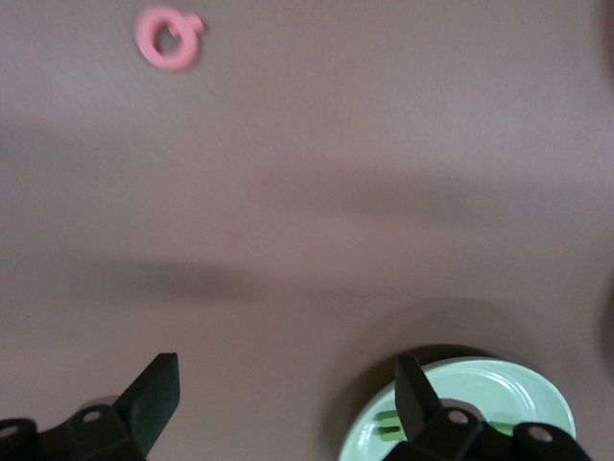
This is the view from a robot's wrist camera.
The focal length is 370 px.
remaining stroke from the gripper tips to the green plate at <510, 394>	0.138 metres
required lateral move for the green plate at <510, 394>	right
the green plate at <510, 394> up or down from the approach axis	down
